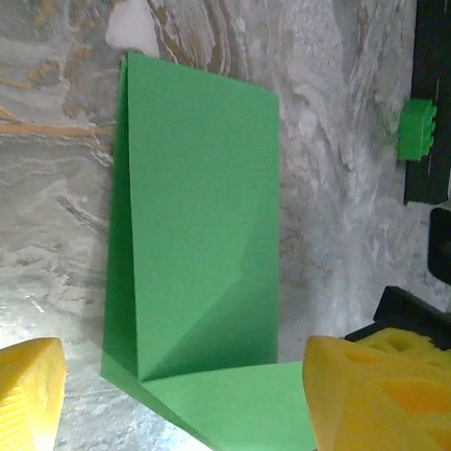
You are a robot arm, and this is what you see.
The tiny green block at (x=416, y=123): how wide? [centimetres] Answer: About 3.2 centimetres.
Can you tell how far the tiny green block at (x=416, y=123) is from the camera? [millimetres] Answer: About 369 millimetres.
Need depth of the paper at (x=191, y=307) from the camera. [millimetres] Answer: About 151 millimetres.
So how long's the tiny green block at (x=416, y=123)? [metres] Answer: About 0.057 metres.
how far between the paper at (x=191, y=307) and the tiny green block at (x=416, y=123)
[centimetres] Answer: About 32.5 centimetres.
